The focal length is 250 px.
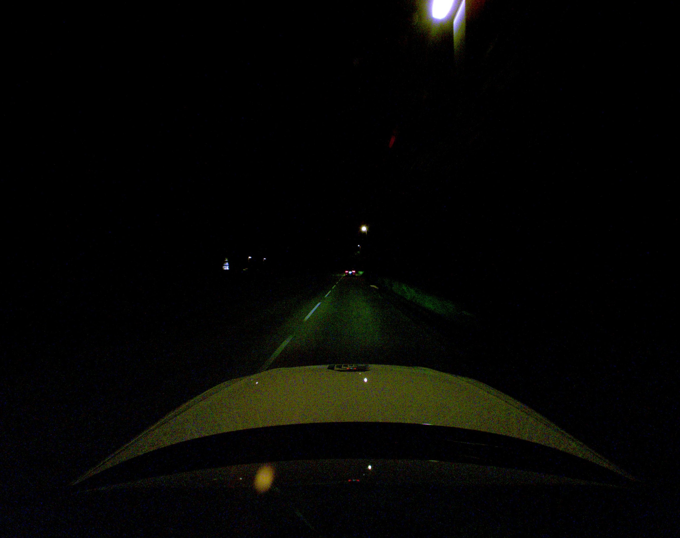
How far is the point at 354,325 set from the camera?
22.9 feet

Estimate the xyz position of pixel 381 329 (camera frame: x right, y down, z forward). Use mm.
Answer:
(911, 1546, 6401)

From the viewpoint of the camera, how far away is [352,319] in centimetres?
776

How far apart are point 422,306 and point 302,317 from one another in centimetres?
403

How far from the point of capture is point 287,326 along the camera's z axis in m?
6.99

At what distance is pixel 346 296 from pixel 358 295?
0.99 m

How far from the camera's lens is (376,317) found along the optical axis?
8.02 m

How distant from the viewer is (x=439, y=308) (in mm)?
7134

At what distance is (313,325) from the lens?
275 inches

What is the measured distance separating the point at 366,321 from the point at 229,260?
991cm

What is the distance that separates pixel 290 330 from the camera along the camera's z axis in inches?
259

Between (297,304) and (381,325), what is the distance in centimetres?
551

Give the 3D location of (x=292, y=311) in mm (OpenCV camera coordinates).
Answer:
(-1955, 1619, 9490)

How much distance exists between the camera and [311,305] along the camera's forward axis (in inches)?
428

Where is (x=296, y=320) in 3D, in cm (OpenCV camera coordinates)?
(-149, 160, 779)

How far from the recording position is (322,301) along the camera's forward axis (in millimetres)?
12309
